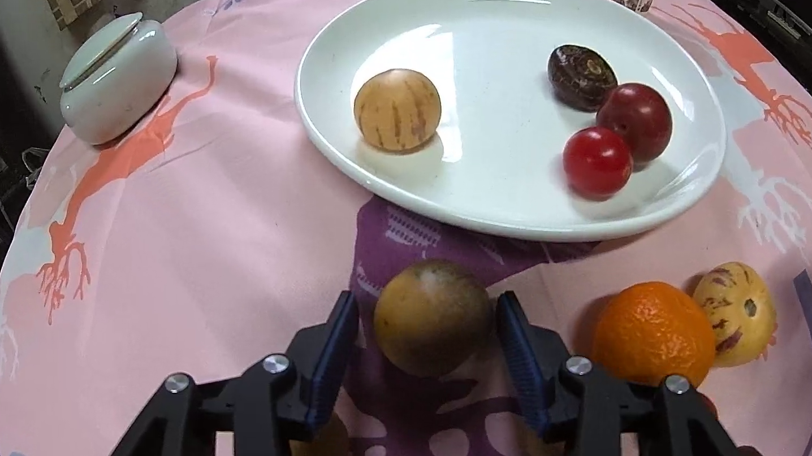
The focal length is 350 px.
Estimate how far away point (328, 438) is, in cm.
9.2
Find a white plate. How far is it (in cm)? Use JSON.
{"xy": [483, 38], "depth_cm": 22.9}
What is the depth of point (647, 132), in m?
0.130
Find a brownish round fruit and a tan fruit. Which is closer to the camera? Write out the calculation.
Brownish round fruit: pixel (433, 313), depth ≈ 10.3 cm
Tan fruit: pixel (398, 104), depth ≈ 14.7 cm
Comparison: 10.3 < 14.7
Closer: brownish round fruit
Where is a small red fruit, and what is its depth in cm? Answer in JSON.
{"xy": [596, 155], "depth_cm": 12.7}
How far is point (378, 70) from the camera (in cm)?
21.0
